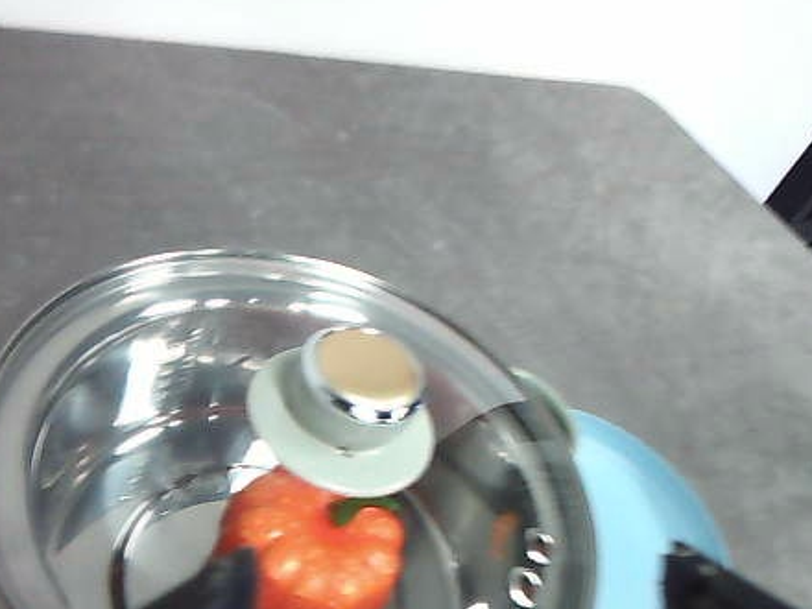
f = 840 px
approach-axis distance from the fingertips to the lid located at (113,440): 0.220 m
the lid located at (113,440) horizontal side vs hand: left
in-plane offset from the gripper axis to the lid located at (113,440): left by 0.151 m; down by 0.071 m
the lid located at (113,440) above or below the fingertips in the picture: above
